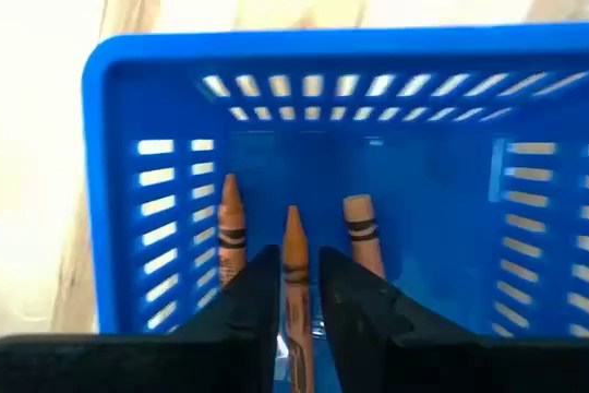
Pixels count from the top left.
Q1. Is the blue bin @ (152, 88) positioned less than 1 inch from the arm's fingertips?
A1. no

